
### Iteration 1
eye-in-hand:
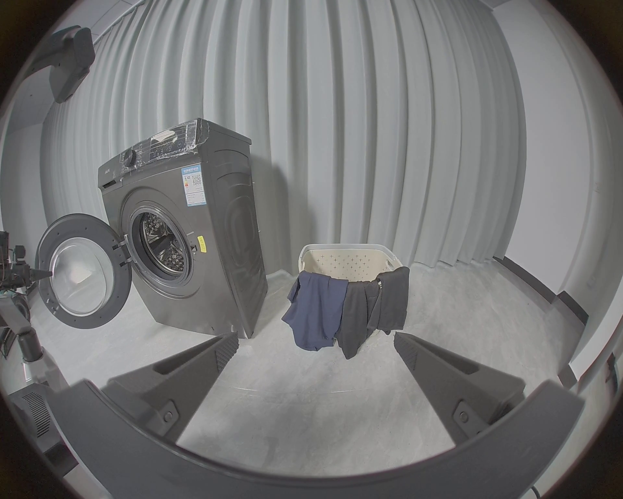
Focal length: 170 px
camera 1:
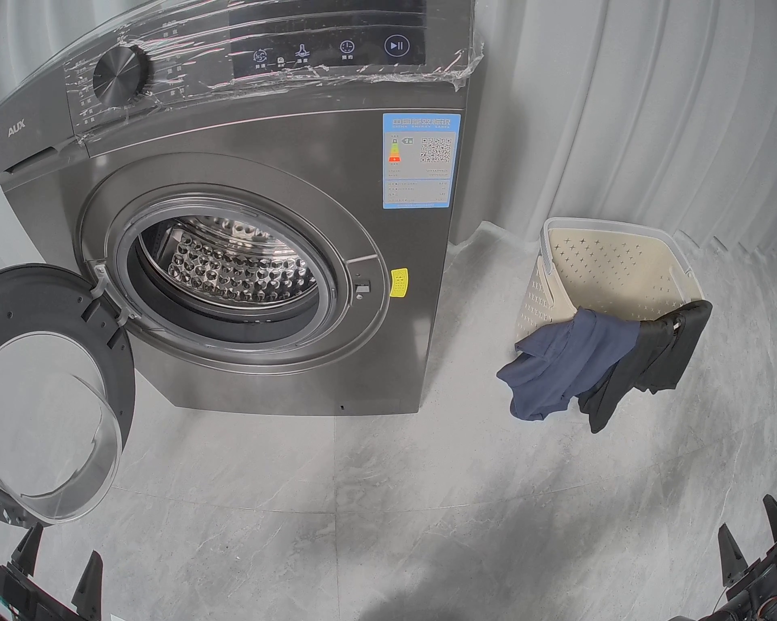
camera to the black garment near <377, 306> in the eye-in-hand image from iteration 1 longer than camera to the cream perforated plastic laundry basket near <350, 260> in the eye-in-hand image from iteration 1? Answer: No.
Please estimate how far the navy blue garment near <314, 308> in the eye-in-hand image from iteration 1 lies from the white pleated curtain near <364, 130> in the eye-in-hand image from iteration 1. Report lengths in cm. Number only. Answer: 88.7

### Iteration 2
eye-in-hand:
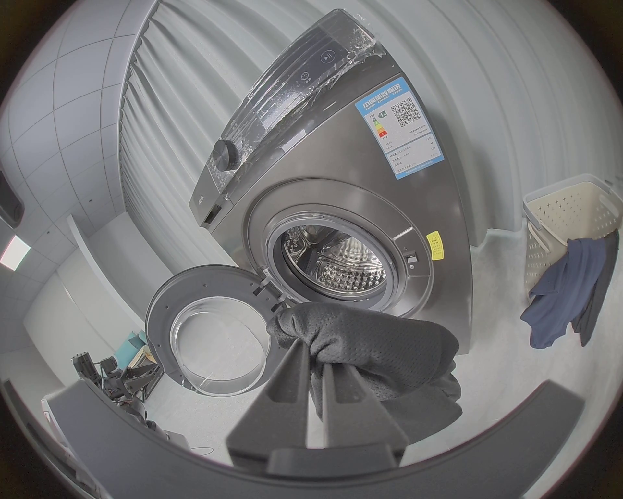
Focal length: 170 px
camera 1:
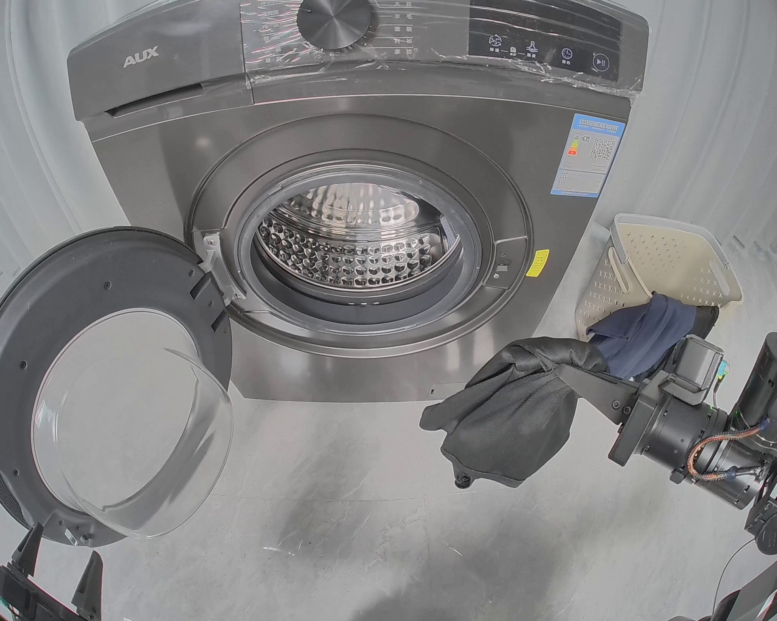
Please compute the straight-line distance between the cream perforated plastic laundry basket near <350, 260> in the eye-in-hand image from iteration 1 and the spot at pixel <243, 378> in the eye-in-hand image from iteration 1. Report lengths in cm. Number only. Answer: 68.0
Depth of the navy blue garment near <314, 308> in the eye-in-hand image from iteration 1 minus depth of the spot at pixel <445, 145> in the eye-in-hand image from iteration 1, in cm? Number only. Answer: -24.5

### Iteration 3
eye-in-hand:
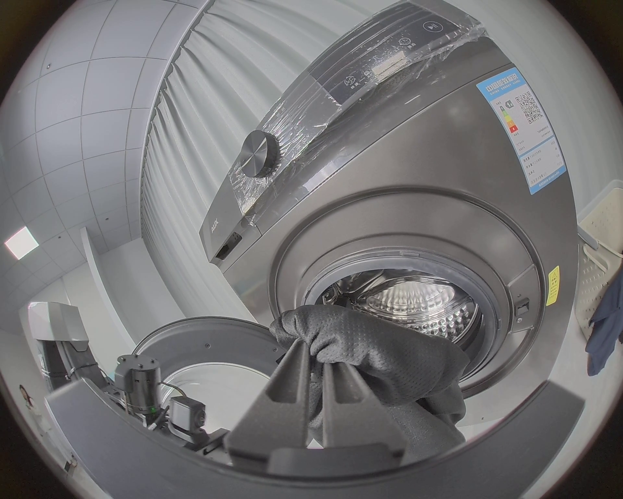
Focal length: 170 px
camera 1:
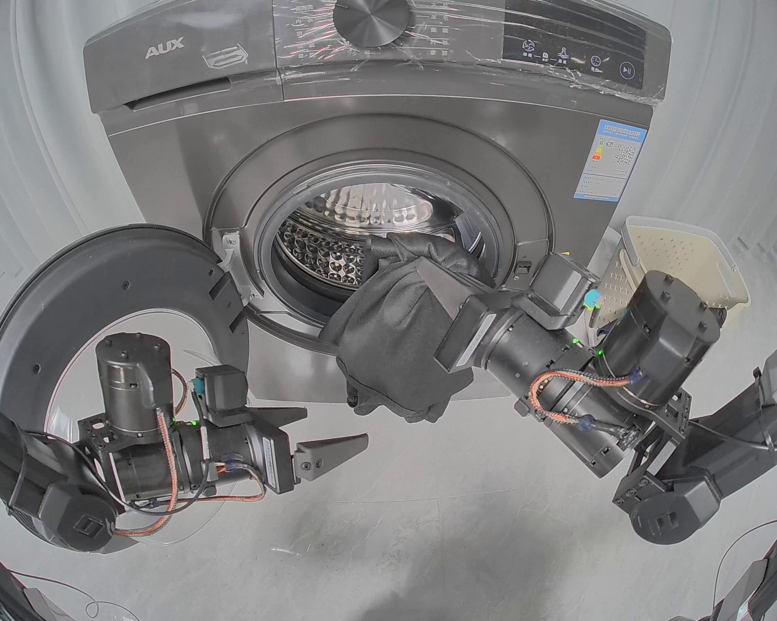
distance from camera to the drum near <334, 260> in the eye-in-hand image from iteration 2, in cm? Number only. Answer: 71.9
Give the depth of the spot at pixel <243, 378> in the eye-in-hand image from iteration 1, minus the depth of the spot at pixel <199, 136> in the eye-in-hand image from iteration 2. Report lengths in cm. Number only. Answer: -30.5
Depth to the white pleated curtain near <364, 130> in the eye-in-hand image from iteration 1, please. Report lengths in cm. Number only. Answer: 75.4
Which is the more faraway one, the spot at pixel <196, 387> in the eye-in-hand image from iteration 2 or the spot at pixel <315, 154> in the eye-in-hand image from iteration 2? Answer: spot at pixel <196, 387> in the eye-in-hand image from iteration 2
